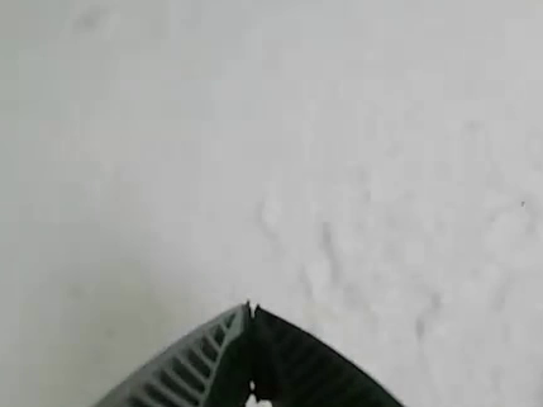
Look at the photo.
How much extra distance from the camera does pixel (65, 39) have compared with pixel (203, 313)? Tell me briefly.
13 cm farther.

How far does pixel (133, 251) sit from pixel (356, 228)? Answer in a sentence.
It comes to 12 cm.

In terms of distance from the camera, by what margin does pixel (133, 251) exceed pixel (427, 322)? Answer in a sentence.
Pixel (133, 251) is farther by 6 cm.

